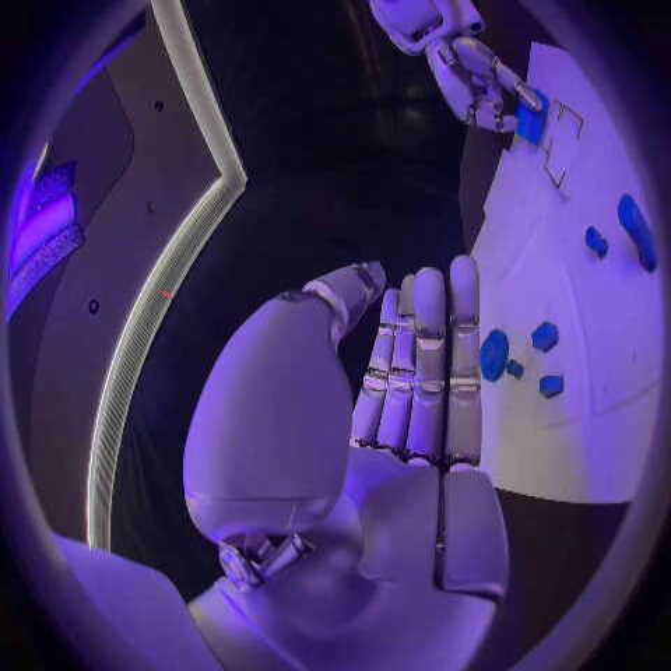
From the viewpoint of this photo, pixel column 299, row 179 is 1109 millimeters away.
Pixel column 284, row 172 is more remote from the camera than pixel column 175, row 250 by 201 millimeters.
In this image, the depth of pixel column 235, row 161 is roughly 1206 millimeters.
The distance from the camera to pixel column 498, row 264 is 227 millimeters.
